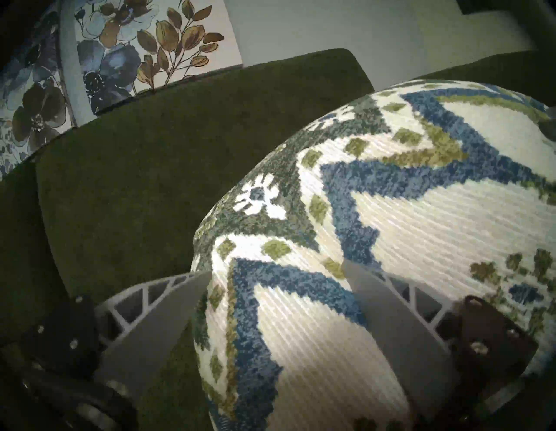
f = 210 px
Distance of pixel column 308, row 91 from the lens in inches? Roughly 20.5 in from the viewpoint.
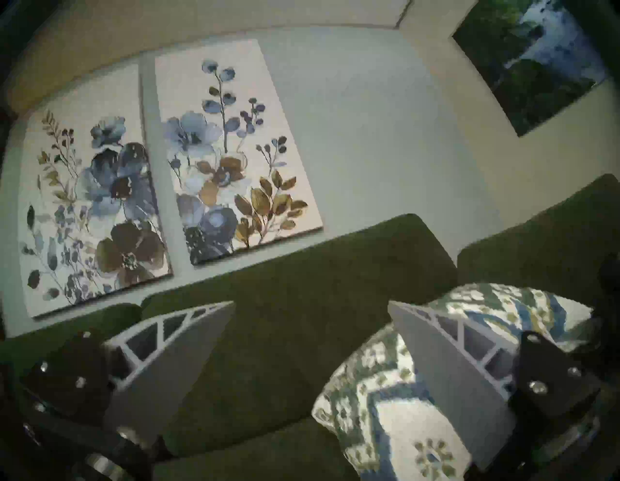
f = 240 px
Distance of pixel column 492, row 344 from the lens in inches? Roughly 2.5 in from the viewpoint.
